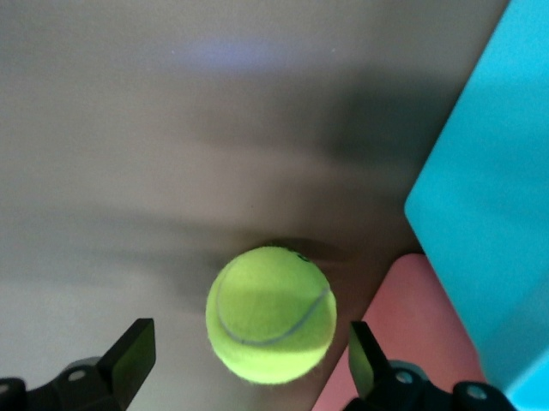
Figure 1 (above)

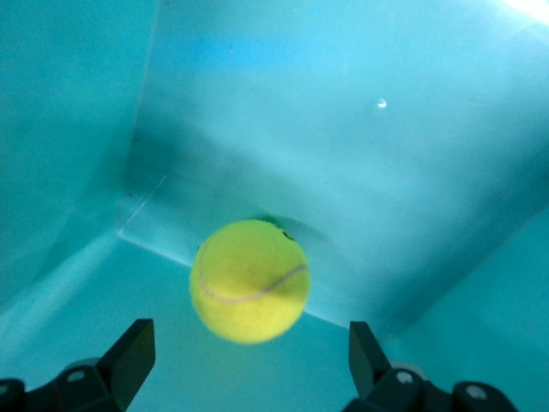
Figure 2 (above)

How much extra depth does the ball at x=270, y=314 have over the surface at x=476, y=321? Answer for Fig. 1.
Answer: 36 millimeters
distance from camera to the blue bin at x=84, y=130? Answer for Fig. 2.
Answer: 141 millimeters
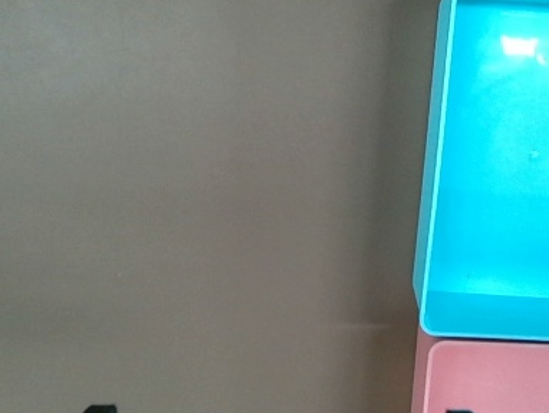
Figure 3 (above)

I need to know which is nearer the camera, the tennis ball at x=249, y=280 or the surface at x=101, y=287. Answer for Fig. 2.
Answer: the tennis ball at x=249, y=280
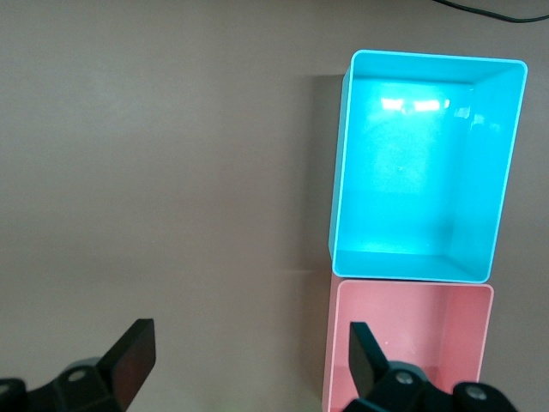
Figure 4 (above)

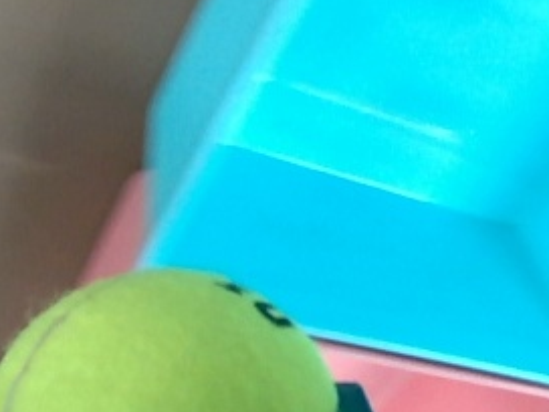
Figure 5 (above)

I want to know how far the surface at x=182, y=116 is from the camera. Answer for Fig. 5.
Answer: 262 millimeters
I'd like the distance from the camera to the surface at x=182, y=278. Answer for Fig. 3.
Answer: 599 millimeters
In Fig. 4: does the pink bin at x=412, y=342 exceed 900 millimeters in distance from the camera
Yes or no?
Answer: no
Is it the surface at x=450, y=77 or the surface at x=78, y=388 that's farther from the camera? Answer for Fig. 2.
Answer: the surface at x=450, y=77
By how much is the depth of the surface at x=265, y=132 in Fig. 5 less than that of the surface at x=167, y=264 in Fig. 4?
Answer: 227 millimeters
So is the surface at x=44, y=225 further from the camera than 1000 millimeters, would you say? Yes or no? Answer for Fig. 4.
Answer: no
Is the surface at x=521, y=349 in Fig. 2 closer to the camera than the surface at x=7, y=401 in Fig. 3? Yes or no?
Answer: yes
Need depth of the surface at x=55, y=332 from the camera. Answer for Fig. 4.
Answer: 619 millimeters
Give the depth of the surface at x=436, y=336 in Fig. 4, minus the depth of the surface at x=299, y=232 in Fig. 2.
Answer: 412 millimeters
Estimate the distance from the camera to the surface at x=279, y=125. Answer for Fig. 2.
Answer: 172 millimeters
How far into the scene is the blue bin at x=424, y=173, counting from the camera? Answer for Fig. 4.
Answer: 570 millimeters
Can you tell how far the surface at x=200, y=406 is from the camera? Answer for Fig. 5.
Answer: 114 millimeters
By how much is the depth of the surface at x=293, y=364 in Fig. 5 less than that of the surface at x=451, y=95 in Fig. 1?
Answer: 24 millimeters
